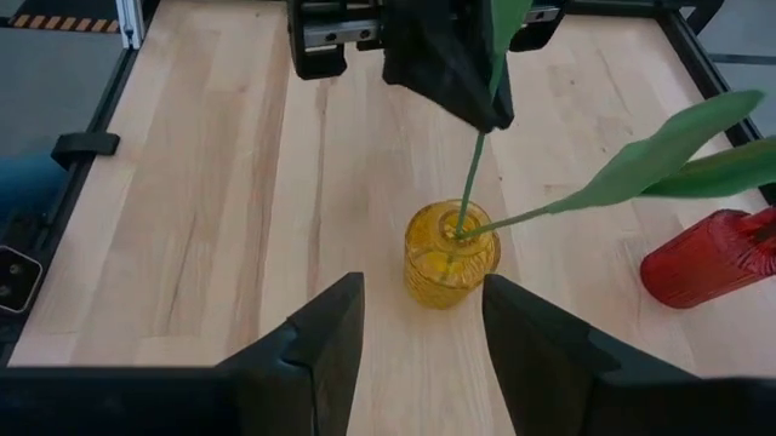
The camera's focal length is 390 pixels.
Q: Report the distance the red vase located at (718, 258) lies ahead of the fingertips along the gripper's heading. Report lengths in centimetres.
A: 17.5 centimetres
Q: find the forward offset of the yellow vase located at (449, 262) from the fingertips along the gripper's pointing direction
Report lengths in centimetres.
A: 15.0 centimetres
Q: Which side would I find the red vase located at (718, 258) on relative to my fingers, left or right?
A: Right
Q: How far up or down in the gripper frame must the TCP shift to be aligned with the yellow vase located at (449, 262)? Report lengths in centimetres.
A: 6.8 centimetres down
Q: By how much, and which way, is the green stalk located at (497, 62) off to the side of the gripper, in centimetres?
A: 4.7 centimetres to the right
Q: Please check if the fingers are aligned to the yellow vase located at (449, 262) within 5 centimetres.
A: No
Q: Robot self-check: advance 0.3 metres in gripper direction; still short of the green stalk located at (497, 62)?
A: No
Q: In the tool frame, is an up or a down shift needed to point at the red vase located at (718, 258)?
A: Down
